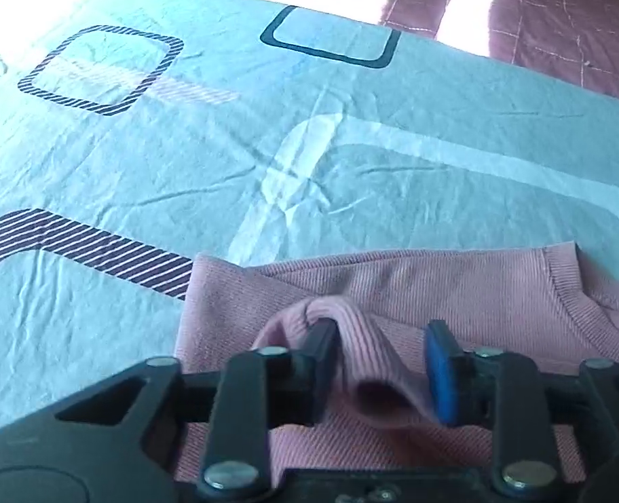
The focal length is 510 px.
estimated 3D distance, the spot at pixel (609,162) to the spot at pixel (163,144) (m): 0.313
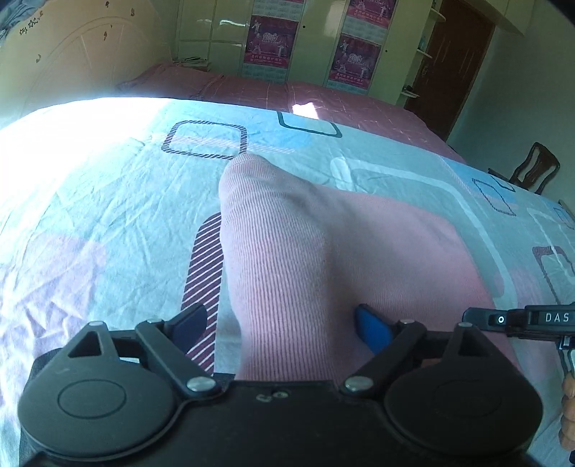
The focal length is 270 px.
estimated 3D distance, the spot at pixel (203,165) to the spot at pixel (404,91) (m): 2.848
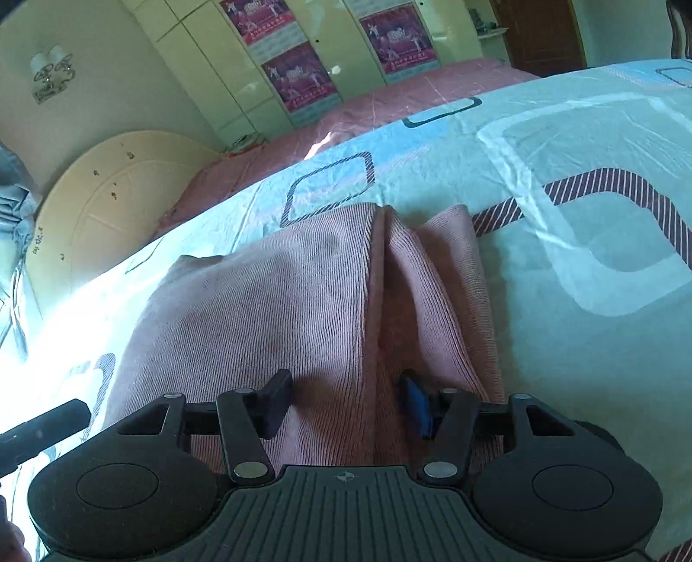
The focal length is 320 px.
estimated 3D distance, the spot at pixel (154,138) to the spot at pixel (115,322) (m): 1.751
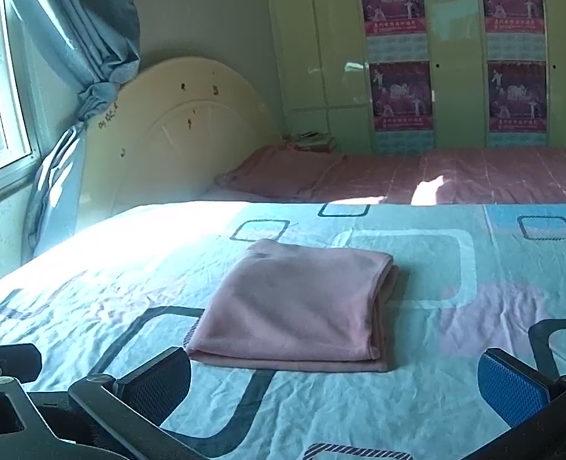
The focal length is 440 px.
estimated 3D distance, the spot at pixel (467,348) to the spot at pixel (359,436) (m): 0.185
